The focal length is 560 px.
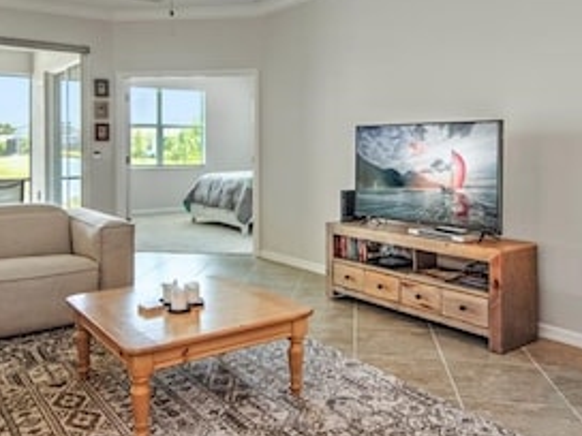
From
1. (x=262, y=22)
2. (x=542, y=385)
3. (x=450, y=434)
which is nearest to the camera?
(x=450, y=434)

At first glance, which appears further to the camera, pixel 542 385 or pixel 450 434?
pixel 542 385

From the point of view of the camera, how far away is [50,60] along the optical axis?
18.2ft

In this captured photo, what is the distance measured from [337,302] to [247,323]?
190 centimetres

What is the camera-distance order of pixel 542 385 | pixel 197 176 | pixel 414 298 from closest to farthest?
pixel 542 385, pixel 414 298, pixel 197 176

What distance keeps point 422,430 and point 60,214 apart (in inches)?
111

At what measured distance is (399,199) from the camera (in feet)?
12.9

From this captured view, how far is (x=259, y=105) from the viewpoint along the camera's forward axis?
5.68 meters

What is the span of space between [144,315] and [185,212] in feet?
22.0

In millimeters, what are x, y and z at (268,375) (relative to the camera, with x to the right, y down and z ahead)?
(-130, 775, 3005)

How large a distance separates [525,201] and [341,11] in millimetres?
2263

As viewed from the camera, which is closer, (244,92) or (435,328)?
(435,328)

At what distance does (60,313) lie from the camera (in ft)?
11.7

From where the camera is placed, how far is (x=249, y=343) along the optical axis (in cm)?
258

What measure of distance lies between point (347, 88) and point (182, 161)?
16.7ft

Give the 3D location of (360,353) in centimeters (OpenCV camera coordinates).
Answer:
(38, 74, 336)

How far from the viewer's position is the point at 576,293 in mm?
3456

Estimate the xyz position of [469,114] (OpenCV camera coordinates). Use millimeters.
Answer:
(1207, -732, 3837)

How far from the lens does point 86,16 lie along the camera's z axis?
214 inches

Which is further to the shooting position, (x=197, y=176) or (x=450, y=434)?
(x=197, y=176)

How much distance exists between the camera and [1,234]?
3.69m

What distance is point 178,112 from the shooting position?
9.15 meters

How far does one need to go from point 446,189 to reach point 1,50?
4.34 meters
